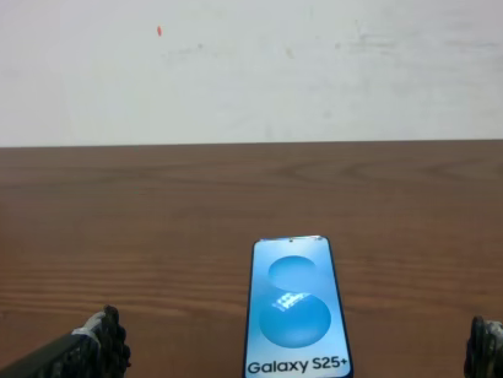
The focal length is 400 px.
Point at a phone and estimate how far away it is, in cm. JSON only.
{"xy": [297, 347], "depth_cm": 28.4}
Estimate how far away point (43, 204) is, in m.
0.48
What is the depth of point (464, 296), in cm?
33.3
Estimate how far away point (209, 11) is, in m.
0.53
